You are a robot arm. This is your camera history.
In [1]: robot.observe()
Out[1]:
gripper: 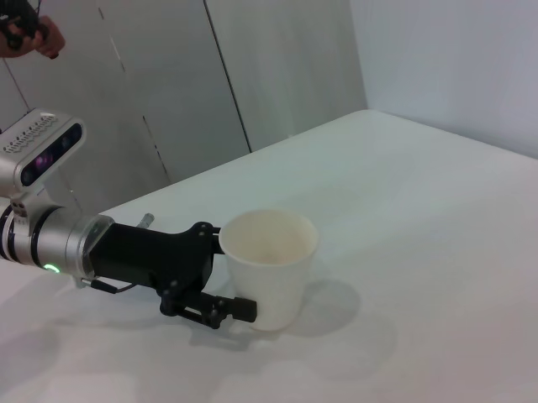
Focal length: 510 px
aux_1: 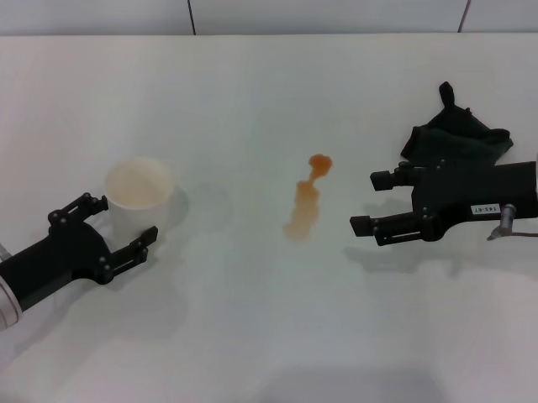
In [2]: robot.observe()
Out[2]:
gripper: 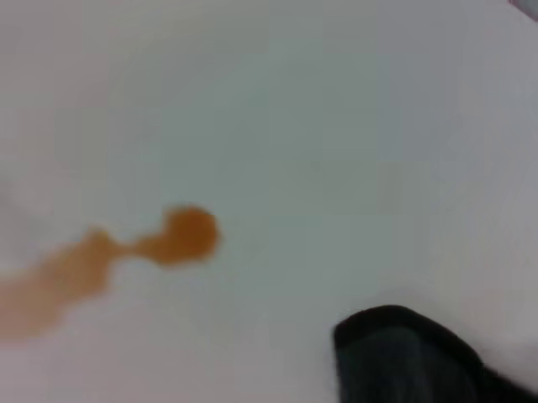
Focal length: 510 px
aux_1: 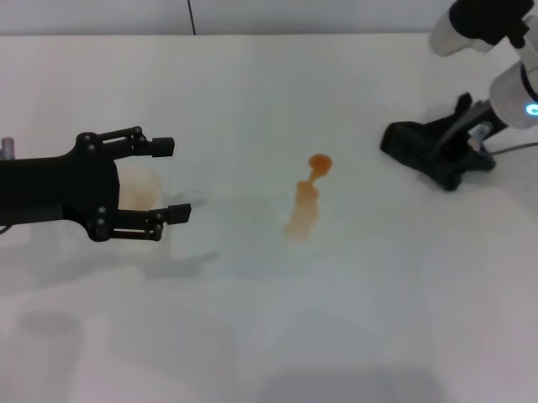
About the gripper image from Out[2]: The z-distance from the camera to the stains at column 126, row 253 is 24.9 cm.
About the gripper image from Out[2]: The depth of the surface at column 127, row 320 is 23.4 cm.
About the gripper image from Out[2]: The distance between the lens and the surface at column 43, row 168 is 26.6 cm.
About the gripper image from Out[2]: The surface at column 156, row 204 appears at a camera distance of 26.1 cm.
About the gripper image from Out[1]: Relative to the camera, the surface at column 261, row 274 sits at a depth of 38.5 cm.
